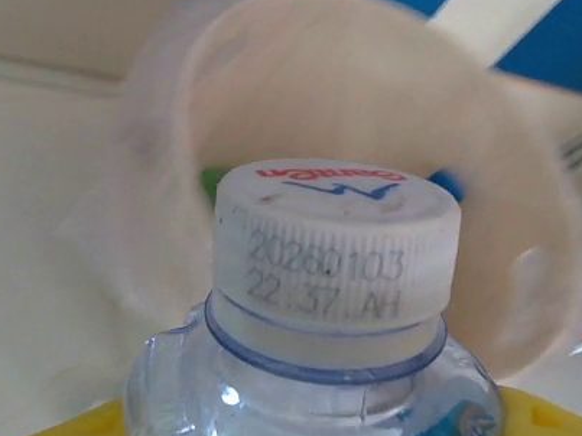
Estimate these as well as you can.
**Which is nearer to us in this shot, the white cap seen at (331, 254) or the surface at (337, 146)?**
The white cap seen at (331, 254)

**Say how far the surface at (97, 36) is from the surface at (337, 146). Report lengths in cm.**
28.9 centimetres

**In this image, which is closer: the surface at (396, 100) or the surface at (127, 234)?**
The surface at (127, 234)

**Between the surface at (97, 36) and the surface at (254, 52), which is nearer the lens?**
The surface at (254, 52)

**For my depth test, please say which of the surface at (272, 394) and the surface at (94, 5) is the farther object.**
The surface at (94, 5)

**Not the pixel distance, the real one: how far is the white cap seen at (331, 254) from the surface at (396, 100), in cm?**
38.5 centimetres

